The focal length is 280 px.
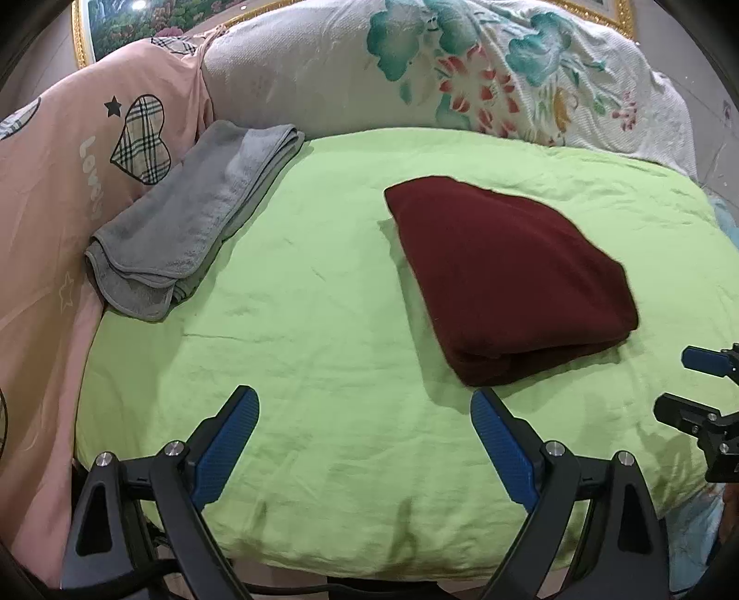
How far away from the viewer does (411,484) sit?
18.6 centimetres

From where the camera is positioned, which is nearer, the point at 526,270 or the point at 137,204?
the point at 526,270

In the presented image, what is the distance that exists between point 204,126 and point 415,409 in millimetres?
785

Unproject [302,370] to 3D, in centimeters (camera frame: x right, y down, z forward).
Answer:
(-5.6, 5.9, 26.2)

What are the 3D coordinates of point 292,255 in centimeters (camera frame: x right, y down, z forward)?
(-9.5, -7.1, 37.6)

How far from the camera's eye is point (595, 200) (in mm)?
371

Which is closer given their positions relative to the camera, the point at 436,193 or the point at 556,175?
the point at 436,193

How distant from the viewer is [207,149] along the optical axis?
53.0cm

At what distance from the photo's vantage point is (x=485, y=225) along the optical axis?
0.784 ft

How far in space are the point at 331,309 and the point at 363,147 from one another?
16.76 inches

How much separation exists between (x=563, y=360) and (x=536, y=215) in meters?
0.179

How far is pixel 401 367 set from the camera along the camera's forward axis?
0.826 ft

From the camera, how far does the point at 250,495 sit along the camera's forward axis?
7.42 inches

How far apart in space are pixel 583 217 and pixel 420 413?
1.318 feet

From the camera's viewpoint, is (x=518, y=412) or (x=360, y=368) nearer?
(x=518, y=412)

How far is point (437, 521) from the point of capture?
0.540ft

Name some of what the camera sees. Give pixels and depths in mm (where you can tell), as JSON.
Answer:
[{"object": "light green sheet", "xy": [324, 369], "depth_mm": 260}, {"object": "folded grey towel", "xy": [194, 222], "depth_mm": 393}, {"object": "pink cover", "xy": [51, 185]}, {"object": "floral cover", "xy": [462, 79], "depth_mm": 453}, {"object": "dark red knitted garment", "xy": [504, 277], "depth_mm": 211}]

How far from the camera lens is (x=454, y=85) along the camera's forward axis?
46.9 centimetres
